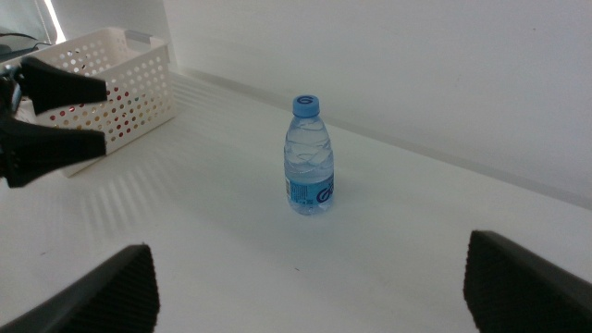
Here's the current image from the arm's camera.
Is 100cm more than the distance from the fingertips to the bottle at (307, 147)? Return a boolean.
true
